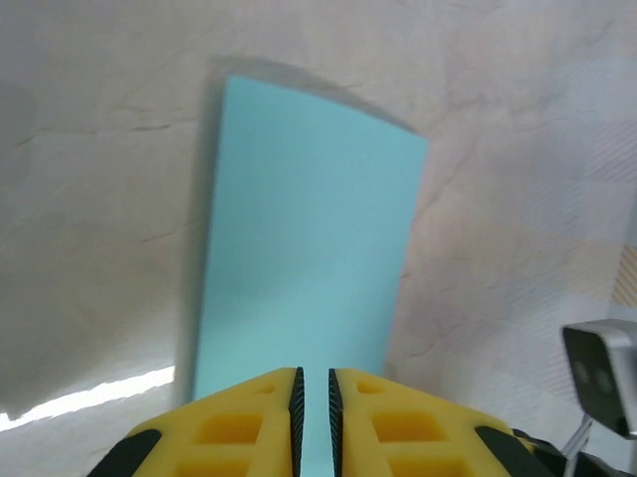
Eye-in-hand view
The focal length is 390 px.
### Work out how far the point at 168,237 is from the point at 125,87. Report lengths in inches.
1.5 inches.

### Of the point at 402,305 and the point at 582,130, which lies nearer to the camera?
The point at 402,305.

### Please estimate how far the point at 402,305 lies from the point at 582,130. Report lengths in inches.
9.6 inches.

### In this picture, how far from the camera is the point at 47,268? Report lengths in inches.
3.4 inches.

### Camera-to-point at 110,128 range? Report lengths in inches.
3.5 inches.

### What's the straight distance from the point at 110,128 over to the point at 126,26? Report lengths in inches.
0.9 inches.

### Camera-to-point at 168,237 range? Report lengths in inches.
4.1 inches.

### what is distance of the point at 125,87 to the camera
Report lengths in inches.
3.5 inches.

